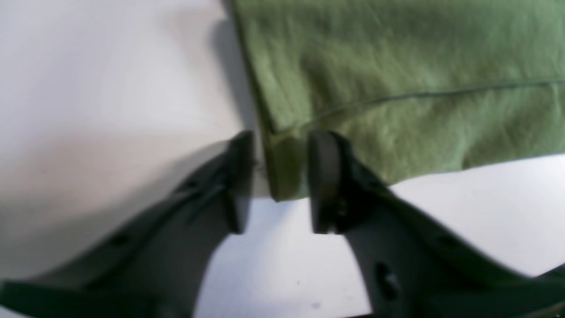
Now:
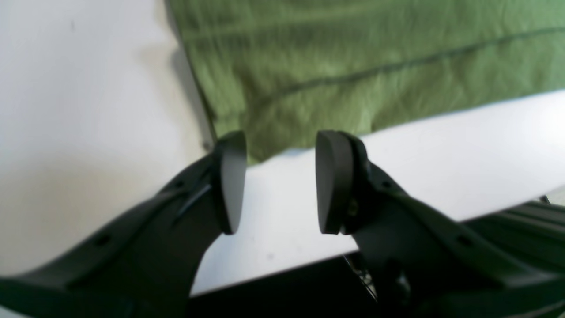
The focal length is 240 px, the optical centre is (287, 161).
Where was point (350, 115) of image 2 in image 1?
[445, 146]
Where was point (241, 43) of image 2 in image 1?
[319, 26]
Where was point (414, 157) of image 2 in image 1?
[504, 202]
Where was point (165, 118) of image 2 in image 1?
[198, 118]
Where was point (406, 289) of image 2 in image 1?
on the gripper
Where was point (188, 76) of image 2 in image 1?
[235, 63]
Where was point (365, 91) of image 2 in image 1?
[467, 114]
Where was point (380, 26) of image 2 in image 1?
[502, 28]
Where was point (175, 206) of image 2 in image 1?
on the gripper
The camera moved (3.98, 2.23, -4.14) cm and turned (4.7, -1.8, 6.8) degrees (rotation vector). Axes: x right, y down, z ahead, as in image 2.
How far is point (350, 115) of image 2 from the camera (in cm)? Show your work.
Match in image 1: (445, 146)
Lens distortion: small
Corrected for the turn = (445, 146) rotated by (-4.7, 1.8, -6.8) degrees = (453, 146)
Parallax in x = 453 - 350 = 103 px
Pixels from centre = 453 - 287 = 166 px
Depth = (focal length * move right - pixels from centre * move ahead) / parallax = (240 * 3.98 - 166 * (-4.14)) / 103 = (955.2 - (-687.24)) / 103 = 1642.44 / 103 = 15.9 cm
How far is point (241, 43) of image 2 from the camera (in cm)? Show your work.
Match in image 1: (319, 26)
Lens distortion: small
Corrected for the turn = (319, 26) rotated by (-4.7, 1.8, -6.8) degrees = (311, 47)
Parallax in x = 311 - 241 = 70 px
Pixels from centre = 311 - 287 = 24 px
Depth = (focal length * move right - pixels from centre * move ahead) / parallax = (240 * 3.98 - 24 * (-4.14)) / 70 = (955.2 - (-99.36)) / 70 = 1054.56 / 70 = 15.1 cm
